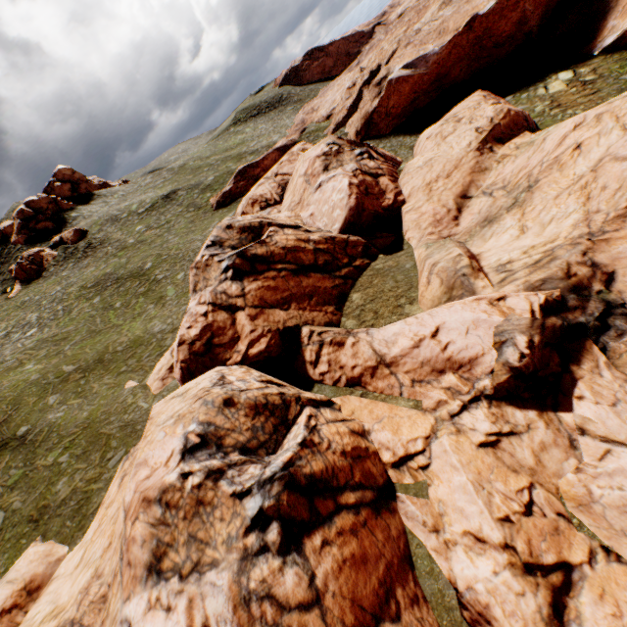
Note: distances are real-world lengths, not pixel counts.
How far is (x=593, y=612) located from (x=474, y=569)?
3022 millimetres

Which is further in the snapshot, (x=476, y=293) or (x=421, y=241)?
(x=421, y=241)

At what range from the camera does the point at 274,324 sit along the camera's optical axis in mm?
20156

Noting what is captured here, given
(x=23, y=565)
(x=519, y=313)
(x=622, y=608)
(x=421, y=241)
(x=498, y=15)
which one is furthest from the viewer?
(x=498, y=15)

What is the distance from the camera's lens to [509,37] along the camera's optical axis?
39125mm

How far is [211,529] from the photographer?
1021 centimetres

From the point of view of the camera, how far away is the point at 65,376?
27453mm

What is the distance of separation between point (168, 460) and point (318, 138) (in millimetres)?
49718

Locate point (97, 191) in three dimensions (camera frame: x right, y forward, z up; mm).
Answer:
(-43605, 63281, 24620)

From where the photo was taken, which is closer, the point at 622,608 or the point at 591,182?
the point at 622,608

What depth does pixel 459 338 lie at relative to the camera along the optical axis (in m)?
15.8

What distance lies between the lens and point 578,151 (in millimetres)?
17938

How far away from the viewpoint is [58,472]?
20.4 m

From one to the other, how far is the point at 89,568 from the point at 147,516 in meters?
6.01

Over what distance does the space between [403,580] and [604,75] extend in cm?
4528

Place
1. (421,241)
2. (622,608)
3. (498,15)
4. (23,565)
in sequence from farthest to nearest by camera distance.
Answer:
(498,15)
(421,241)
(23,565)
(622,608)

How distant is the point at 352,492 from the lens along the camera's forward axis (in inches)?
483

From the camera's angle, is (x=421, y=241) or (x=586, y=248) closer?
(x=586, y=248)

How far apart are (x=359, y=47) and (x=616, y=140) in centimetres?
7976

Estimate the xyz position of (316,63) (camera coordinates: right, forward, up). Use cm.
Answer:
(81, 7419, 5923)

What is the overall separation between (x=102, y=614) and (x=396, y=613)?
10.6 metres

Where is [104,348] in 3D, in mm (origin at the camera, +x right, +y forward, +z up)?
(-19453, 29156, -3235)

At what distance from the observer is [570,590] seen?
950cm
